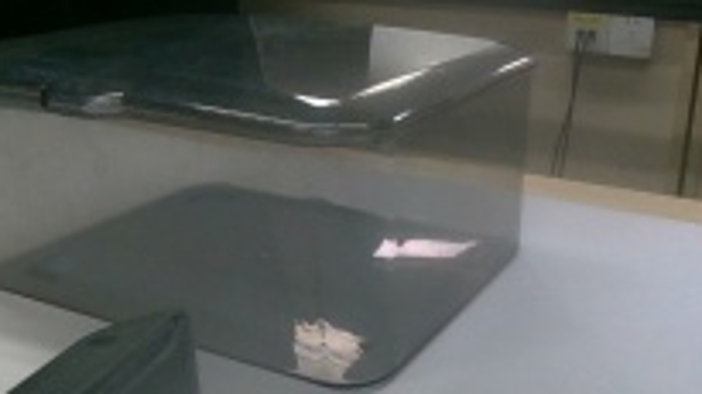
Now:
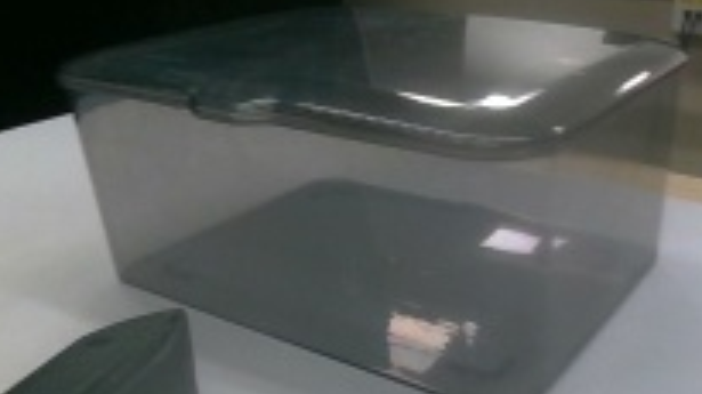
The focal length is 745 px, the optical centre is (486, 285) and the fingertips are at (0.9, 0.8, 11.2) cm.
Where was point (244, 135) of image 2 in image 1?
[102, 132]
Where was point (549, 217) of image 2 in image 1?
[397, 206]
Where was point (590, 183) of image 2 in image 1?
[439, 174]
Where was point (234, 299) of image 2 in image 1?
[98, 297]
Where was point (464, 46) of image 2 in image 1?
[326, 47]
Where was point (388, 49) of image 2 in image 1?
[246, 49]
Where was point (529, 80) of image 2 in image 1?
[378, 75]
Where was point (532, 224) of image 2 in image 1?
[380, 213]
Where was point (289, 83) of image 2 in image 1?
[141, 79]
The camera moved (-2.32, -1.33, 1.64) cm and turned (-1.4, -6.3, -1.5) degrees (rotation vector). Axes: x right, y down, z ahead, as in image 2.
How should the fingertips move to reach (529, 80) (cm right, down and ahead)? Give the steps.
In image 1: (378, 75)
Lens distortion: small
Corrected for the turn = (378, 75) rotated by (1.4, 6.3, 1.5) degrees = (466, 56)
Shift in x = 466 - 529 = -63 px
Pixels from centre = 466 - 486 = -20 px
Depth = (focal length * move right - pixels from centre * move ahead) / shift = (745 * (-2.32) - (-20) * 1.64) / (-63) = (-1728.4 - (-32.8)) / (-63) = -1695.6 / (-63) = 26.9 cm
Right of the camera = (x - centre x) * depth / focal length = (529 - 486) * 26.9 / 745 = 1.6 cm
Down from the camera = (y - centre y) * depth / focal length = (80 - 285) * 26.9 / 745 = -7.4 cm
From the fingertips = (right, down, depth) - fingertips = (1.6, -7.4, 26.9) - (0.9, 0.8, 11.2) = (0.7, -8.2, 15.7) cm
Between the fingers? no
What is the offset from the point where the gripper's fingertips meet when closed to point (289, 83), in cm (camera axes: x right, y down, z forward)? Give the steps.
In image 1: (141, 79)
Lens distortion: small
Corrected for the turn = (141, 79) rotated by (1.4, 6.3, 1.5) degrees = (239, 61)
Shift in x = 239 - 289 = -50 px
Pixels from centre = 239 - 486 = -247 px
Depth = (focal length * move right - pixels from centre * move ahead) / shift = (745 * (-2.32) - (-247) * 1.64) / (-50) = (-1728.4 - (-405.08)) / (-50) = -1323.32 / (-50) = 26.5 cm
Right of the camera = (x - centre x) * depth / focal length = (289 - 486) * 26.5 / 745 = -7.0 cm
Down from the camera = (y - centre y) * depth / focal length = (83 - 285) * 26.5 / 745 = -7.2 cm
From the fingertips = (right, down, depth) - fingertips = (-7.0, -7.2, 26.5) - (0.9, 0.8, 11.2) = (-7.9, -8.0, 15.3) cm
Between the fingers? no
